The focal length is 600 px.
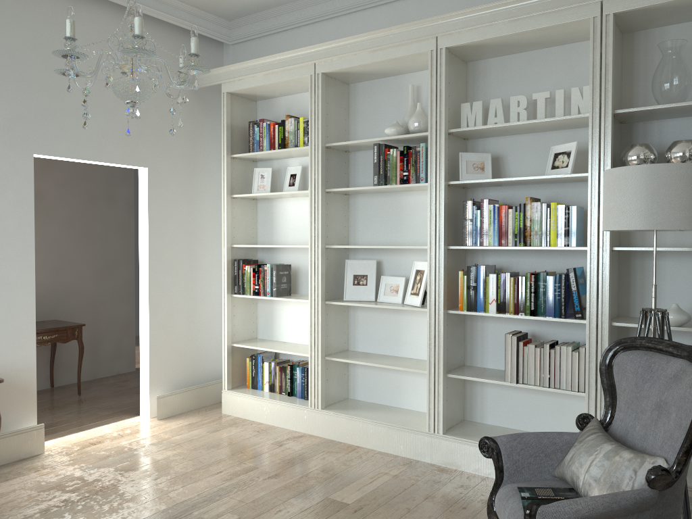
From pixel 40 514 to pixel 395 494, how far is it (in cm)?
188

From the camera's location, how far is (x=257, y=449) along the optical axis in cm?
408

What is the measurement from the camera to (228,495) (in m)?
3.34

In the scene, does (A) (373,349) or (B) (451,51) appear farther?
(A) (373,349)

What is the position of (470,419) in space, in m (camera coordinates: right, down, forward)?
(0.85, 1.10, 4.09)

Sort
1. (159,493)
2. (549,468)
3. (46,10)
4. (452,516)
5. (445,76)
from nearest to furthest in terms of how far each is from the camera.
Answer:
1. (549,468)
2. (452,516)
3. (159,493)
4. (445,76)
5. (46,10)

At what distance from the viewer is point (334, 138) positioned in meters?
4.46

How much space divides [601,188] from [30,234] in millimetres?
3578

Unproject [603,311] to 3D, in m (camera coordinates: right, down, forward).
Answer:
(1.39, 0.28, 3.23)

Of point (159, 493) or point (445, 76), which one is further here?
point (445, 76)

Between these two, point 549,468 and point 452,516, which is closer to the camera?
point 549,468

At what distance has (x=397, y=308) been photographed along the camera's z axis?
158 inches

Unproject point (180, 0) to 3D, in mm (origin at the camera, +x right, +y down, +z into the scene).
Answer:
(-1321, -2063, 4771)

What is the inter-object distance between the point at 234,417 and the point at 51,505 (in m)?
1.76

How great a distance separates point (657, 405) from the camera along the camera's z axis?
2.24 metres

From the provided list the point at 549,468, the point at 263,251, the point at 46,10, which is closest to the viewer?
the point at 549,468

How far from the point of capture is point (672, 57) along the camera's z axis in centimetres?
317

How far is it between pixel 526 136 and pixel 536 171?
234 millimetres

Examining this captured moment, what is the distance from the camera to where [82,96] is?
4.29m

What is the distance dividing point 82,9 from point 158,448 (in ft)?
10.3

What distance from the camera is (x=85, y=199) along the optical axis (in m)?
6.06

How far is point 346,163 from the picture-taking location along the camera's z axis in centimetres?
460

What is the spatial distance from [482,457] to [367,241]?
1747 millimetres
